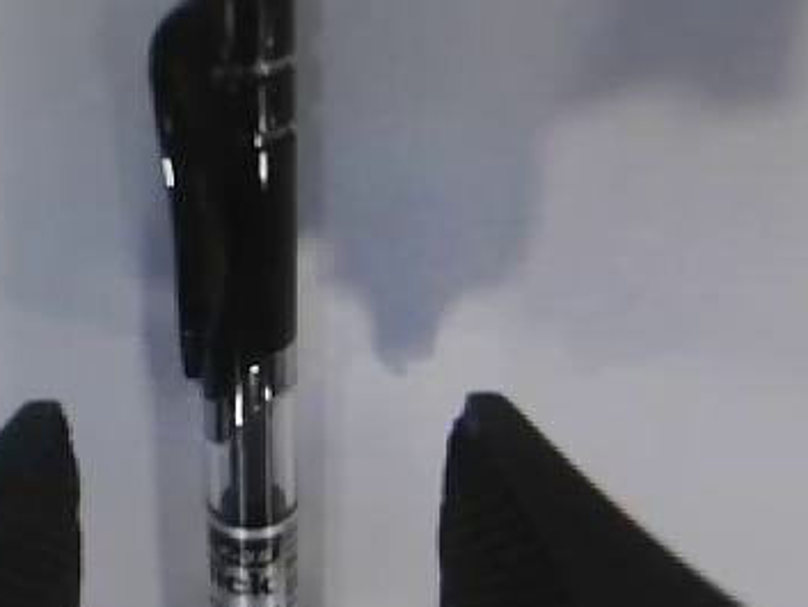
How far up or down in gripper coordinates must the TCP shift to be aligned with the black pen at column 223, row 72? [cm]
3.5 up

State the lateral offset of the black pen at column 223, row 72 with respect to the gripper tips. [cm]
0.3 left

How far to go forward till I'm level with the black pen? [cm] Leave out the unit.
1.5

